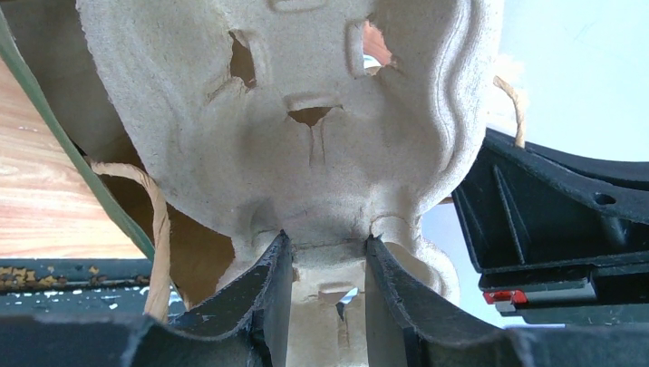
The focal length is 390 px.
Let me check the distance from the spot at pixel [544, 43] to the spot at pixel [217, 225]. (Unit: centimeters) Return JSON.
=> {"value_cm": 77.8}
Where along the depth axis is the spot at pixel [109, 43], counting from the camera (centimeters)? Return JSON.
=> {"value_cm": 9.8}
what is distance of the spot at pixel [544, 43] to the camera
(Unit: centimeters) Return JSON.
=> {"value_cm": 71.7}
